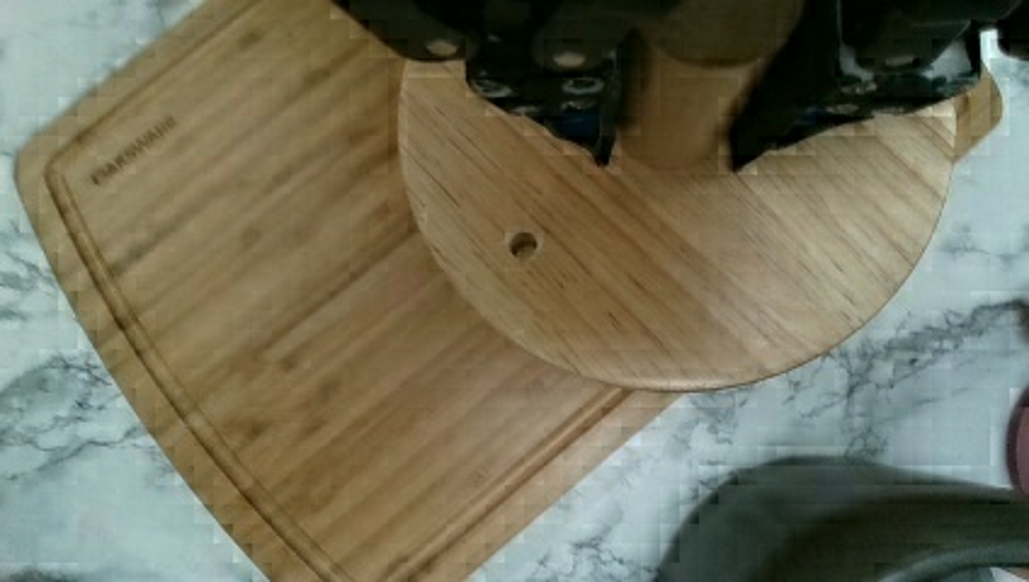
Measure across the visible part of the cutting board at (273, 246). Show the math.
Physical size ≈ 29.8 cm
Edge pixels: (129, 66), (506, 538)
Apparent size = sqrt((506 - 129)^2 + (538 - 66)^2) = 604 px
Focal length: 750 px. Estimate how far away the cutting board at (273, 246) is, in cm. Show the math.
Distance = focal length * physical size / apparent size = 750 * 29.8 / 604 = 37.0 cm
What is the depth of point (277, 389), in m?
0.349
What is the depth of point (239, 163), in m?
0.367
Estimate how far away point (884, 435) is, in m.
0.358
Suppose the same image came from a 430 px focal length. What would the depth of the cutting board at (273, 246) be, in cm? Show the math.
Distance = focal length * physical size / apparent size = 430 * 29.8 / 604 = 21.2 cm
